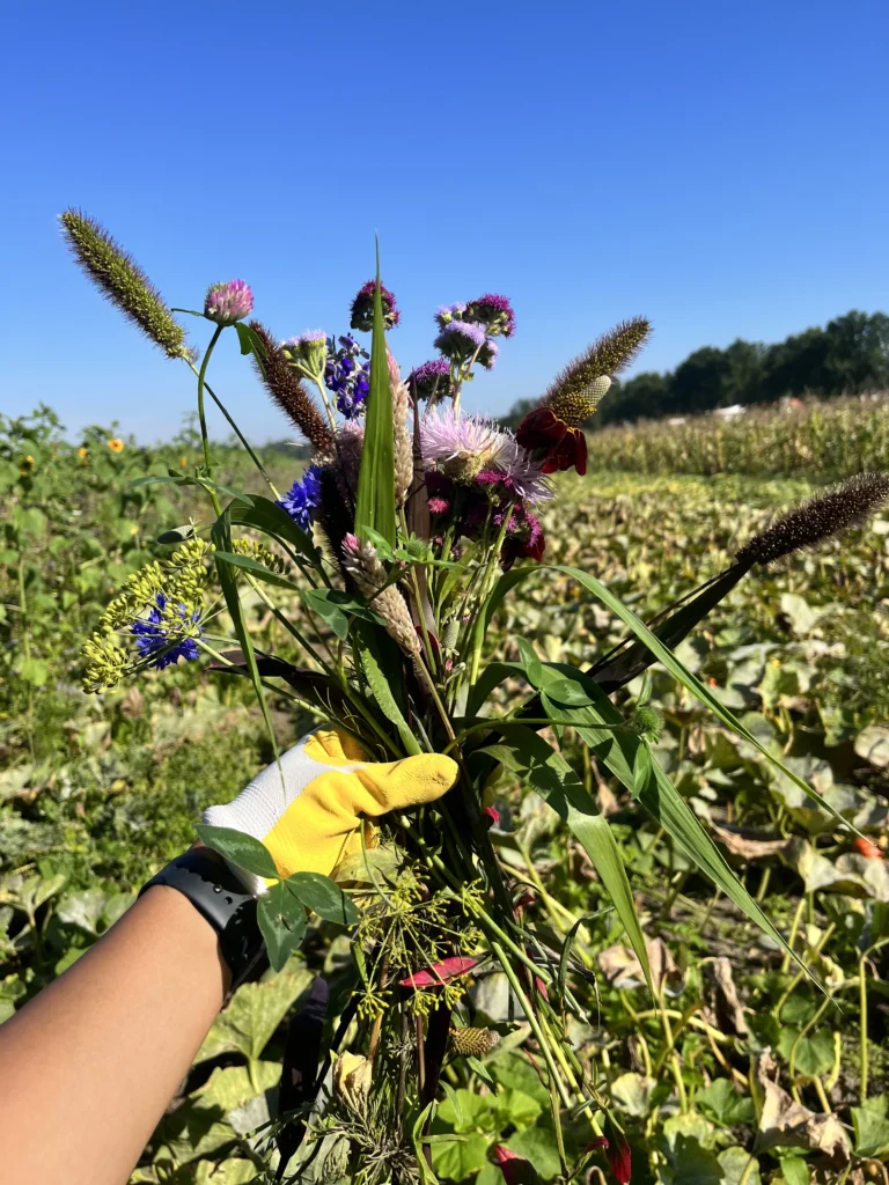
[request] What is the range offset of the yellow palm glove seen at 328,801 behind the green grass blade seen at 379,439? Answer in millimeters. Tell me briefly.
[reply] 66 millimeters farther.
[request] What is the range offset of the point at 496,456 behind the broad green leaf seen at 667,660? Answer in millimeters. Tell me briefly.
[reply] 69 millimeters farther.
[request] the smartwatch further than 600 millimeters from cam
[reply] no
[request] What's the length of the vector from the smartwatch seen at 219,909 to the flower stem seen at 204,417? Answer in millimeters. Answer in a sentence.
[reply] I get 243 millimeters.
